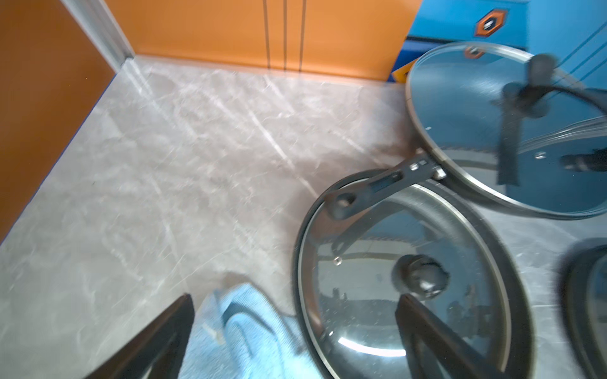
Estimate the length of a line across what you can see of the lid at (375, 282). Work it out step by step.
Actual span: about 26.4 cm
Edge pixels: (297, 289), (499, 272)
Span in pixels = sqrt((499 - 297)^2 + (289 - 272)^2) = 203 px
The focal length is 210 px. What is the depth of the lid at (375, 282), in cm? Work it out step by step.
Distance from the camera = focal length * actual span / span in pixels = 210 * 26.4 / 203 = 27.3 cm
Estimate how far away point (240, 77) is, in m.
0.453
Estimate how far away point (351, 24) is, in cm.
40.4
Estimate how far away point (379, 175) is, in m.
0.247
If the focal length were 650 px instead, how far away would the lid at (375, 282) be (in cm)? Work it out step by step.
Distance from the camera = focal length * actual span / span in pixels = 650 * 26.4 / 203 = 84.5 cm
